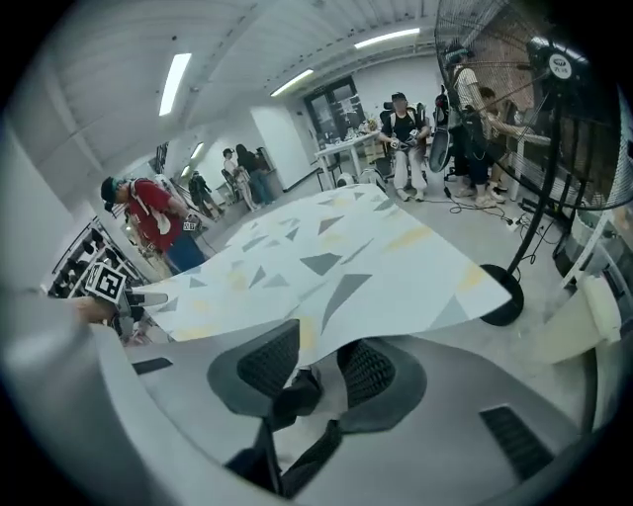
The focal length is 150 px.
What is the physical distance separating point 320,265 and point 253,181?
11.437 feet

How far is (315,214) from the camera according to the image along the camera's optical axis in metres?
0.535

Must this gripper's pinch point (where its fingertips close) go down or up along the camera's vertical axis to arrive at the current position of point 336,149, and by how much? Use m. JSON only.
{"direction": "up", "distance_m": 1.240}

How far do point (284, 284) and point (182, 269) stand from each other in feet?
4.610

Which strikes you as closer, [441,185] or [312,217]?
[312,217]

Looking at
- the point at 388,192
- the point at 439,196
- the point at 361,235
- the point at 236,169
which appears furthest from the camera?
the point at 236,169

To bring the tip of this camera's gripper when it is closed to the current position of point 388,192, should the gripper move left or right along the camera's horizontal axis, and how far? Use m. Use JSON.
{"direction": "right", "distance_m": 0.913}

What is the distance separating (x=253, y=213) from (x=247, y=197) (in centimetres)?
46.2

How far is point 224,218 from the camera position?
133.82 inches

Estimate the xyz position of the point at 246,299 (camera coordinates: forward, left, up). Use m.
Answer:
(0.321, 0.171, -0.126)

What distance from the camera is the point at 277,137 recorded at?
3.303 metres

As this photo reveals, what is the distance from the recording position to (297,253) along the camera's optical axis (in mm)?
390

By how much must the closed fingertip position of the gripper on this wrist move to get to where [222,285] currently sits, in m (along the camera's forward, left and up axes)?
(0.293, 0.288, -0.064)

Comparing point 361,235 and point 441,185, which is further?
point 441,185

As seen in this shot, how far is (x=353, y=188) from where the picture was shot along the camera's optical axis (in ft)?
2.021

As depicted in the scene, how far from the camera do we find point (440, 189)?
1.492 m

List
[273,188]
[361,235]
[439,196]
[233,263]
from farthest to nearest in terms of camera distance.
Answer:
[273,188], [439,196], [233,263], [361,235]

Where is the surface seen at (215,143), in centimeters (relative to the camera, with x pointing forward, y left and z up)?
(335.6, 305.4, 298.4)

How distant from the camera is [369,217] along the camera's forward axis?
15.78 inches

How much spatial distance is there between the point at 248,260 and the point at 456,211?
5.595 ft

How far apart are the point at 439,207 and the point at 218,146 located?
530.2cm

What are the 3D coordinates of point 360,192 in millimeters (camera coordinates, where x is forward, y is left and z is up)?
(555, -156, 209)

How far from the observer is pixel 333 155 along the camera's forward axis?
7.783ft

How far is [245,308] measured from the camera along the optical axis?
0.981 feet

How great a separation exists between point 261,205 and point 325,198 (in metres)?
3.392

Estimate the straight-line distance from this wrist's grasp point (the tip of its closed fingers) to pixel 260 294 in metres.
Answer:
0.257

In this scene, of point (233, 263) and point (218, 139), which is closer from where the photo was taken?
point (233, 263)
